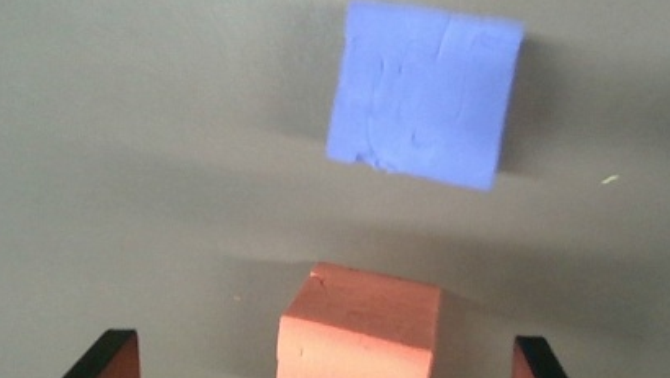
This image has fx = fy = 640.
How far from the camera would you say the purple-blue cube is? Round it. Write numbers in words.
Nine inches
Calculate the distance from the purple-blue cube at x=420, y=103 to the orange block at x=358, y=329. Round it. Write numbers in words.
Four inches
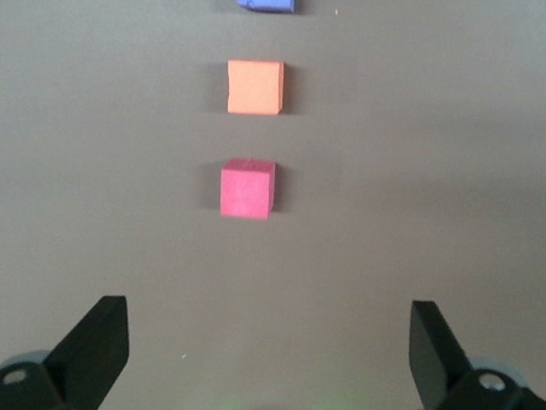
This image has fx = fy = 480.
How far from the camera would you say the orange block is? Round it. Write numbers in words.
Twenty-two inches
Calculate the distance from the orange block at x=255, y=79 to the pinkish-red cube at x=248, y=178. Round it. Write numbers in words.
Five inches
